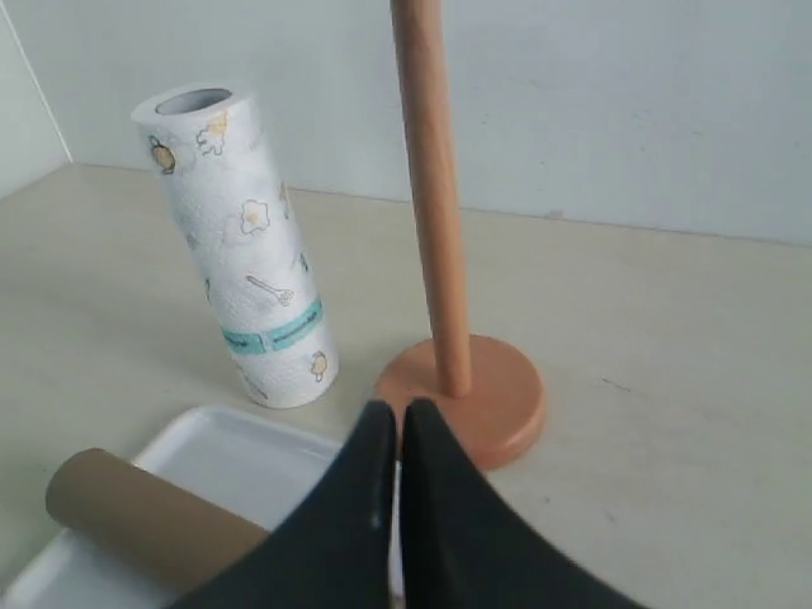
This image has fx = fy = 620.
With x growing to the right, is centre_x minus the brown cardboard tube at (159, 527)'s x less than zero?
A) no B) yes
A
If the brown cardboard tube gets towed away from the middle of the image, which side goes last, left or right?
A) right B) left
A
